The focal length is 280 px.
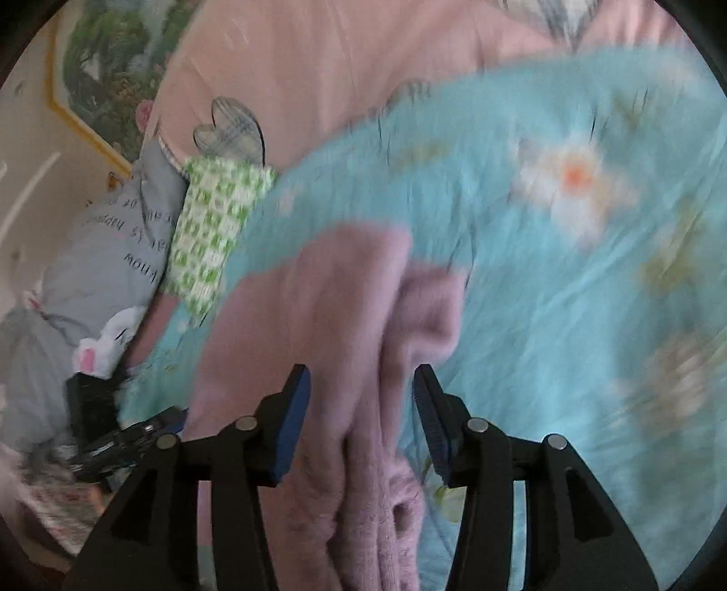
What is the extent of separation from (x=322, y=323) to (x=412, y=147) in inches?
8.29

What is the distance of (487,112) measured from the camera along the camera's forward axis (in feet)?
0.669

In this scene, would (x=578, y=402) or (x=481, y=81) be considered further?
(x=481, y=81)

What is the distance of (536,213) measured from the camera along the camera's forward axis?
0.510 ft

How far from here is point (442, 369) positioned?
5.95 inches

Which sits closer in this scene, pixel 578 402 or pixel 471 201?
pixel 578 402

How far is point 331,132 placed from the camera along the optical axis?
0.389 metres

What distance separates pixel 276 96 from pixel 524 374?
0.466 m

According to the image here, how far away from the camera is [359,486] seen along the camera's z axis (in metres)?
0.098

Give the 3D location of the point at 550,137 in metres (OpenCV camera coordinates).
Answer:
(0.155, -0.133, 0.160)

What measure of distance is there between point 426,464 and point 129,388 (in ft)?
2.193

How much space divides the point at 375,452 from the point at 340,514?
33 mm

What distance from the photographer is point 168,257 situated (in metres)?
0.524

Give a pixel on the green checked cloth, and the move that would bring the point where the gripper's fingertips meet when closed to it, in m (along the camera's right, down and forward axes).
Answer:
(208,228), offset (-0.312, -0.182, 0.369)

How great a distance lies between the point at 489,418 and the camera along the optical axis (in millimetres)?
122

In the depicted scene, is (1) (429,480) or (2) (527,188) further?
(2) (527,188)

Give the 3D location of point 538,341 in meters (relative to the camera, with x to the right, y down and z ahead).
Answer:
(0.095, 0.022, 0.127)

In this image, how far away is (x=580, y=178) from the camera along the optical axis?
5.47 inches
